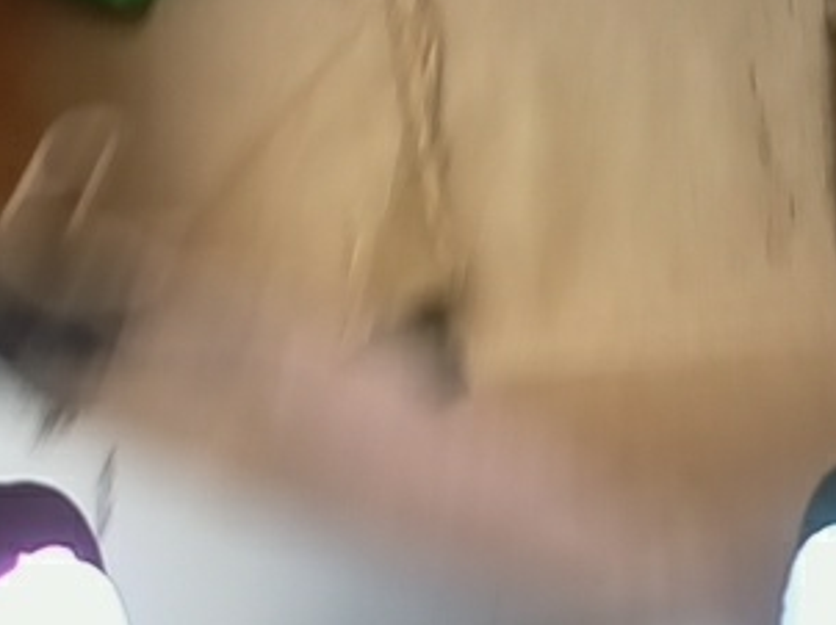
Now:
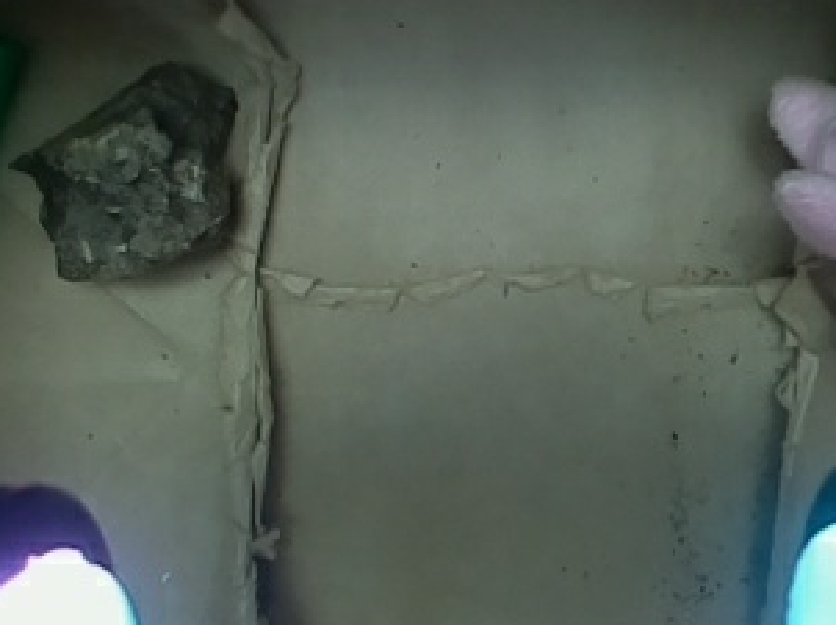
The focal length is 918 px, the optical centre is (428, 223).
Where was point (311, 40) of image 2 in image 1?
out of view
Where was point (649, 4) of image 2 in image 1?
out of view
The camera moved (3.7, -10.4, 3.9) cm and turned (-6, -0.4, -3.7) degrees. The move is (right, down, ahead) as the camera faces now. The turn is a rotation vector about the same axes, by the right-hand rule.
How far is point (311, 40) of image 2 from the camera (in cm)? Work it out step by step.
Same point in image 1: out of view, so can't triangulate
Estimated depth ≈ 17.6 cm
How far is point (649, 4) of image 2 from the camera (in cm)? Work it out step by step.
Same point in image 1: out of view, so can't triangulate
Estimated depth ≈ 17.7 cm
